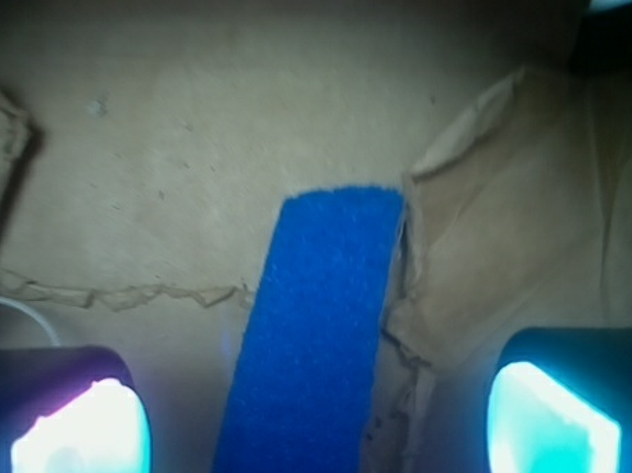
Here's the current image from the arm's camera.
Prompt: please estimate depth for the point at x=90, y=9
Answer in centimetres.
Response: 10.9cm.

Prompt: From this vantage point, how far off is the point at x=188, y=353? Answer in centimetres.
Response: 10.6cm.

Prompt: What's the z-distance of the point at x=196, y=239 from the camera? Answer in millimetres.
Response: 109mm.

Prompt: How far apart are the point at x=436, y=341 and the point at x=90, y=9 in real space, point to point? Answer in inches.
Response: 4.6in.

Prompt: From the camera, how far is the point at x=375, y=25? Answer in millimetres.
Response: 112mm.

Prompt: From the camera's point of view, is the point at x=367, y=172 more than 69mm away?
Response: Yes.

